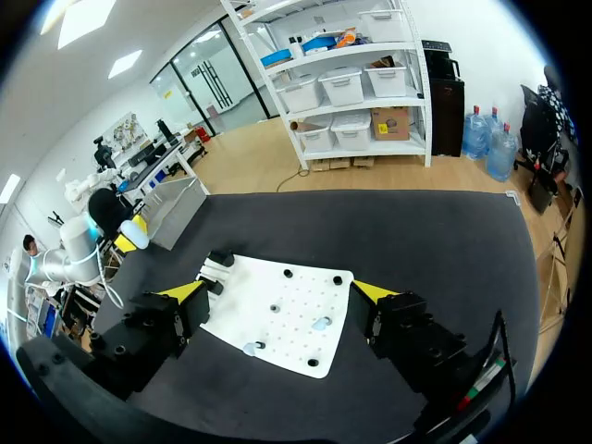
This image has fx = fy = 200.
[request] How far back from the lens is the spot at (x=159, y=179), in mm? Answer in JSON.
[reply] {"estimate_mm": 3485}
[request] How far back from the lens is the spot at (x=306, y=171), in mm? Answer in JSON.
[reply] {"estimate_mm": 1840}
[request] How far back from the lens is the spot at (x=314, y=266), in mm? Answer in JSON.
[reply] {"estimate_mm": 302}
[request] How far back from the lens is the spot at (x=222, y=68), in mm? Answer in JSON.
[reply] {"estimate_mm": 2831}
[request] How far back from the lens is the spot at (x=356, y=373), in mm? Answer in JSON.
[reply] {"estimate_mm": 169}
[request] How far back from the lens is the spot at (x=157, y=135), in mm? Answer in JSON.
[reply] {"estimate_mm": 3743}
